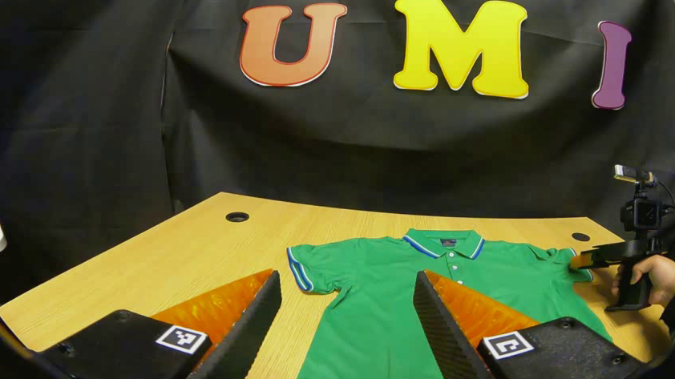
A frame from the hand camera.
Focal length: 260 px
If I'm looking through this camera, how far away is the point at (319,325)? Use inches. 11 inches
If I'm looking through this camera, how far away is the point at (464,247)? Use inches. 17 inches
Depth of the point at (510,78) from the viewer? Use inches. 18 inches
Which is the more distant of the point at (279,93) and the point at (526,287)? The point at (279,93)
From the camera's point of view, is the point at (542,247) or the point at (202,219) farther away? The point at (202,219)
I want to know how far the point at (526,287) is from the point at (464,247). Use inches. 6 inches
Say how far the point at (279,93) is from the point at (510,78). Use inches. 23 inches
